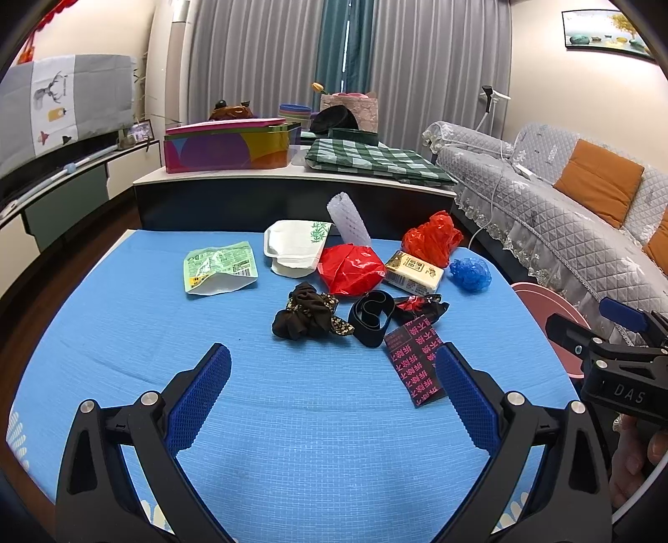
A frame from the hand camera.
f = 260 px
1. How far off is the black wrapper at pixel (416, 362) from whoever took this picture in millimetres?
Estimated at 217 millimetres.
2. How far does the surface at (406, 133) sit from the surface at (241, 134) in millimetres?
About 2019 millimetres, straight-line.
3. Report the point-to-point distance between the black wrapper at pixel (416, 362) and the surface at (369, 94). (in millimetres)
They're about 992 millimetres apart.
4. From the camera's viewpoint, is the surface at (369, 94) closer in than the surface at (406, 133)?
yes
